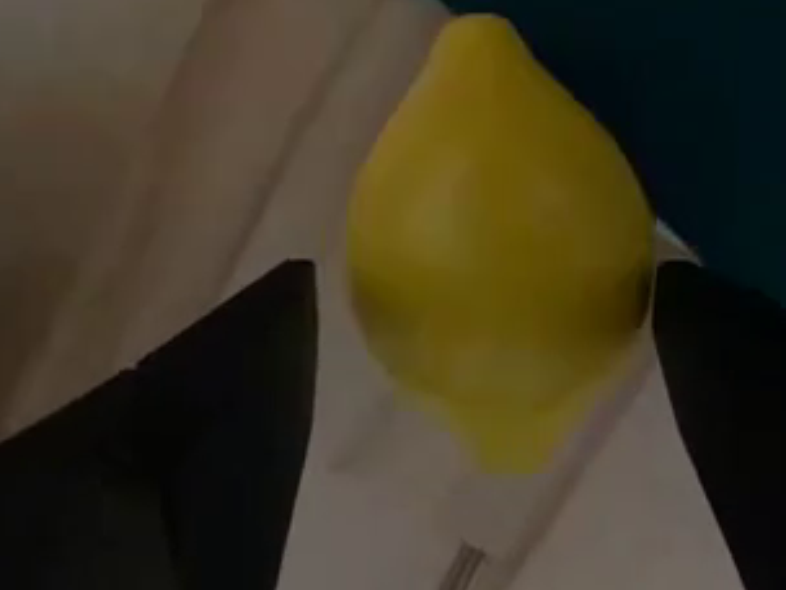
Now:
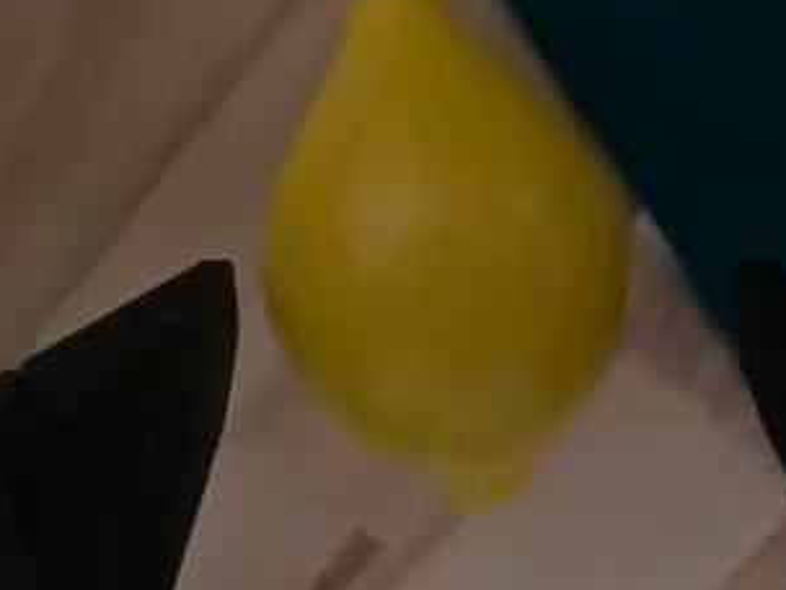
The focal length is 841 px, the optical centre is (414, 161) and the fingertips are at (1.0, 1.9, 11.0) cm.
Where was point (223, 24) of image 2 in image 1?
[269, 122]
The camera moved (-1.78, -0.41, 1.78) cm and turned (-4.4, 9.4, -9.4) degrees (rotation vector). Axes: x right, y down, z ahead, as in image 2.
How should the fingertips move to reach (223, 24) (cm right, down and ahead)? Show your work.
Match in image 1: (269, 122)
Lens distortion: small
Without the rotation = (269, 122) rotated by (4.4, -9.4, 9.4) degrees = (135, 18)
Shift in x = 135 - 223 = -88 px
Pixels from centre = 135 - 414 = -279 px
Depth = (focal length × move right - pixels from centre × move ahead) / shift = (841 × (-1.78) - (-279) × 1.78) / (-88) = (-1496.98 - (-496.62)) / (-88) = -1000.36 / (-88) = 11.4 cm
Right of the camera = (x - centre x) × depth / focal length = (223 - 414) × 11.4 / 841 = -2.6 cm
Down from the camera = (y - centre y) × depth / focal length = (24 - 161) × 11.4 / 841 = -1.9 cm
From the fingertips = (right, down, depth) - fingertips = (-2.6, -1.9, 11.4) - (1.0, 1.9, 11.0) = (-3.6, -3.8, 0.4) cm
Between the fingers? no
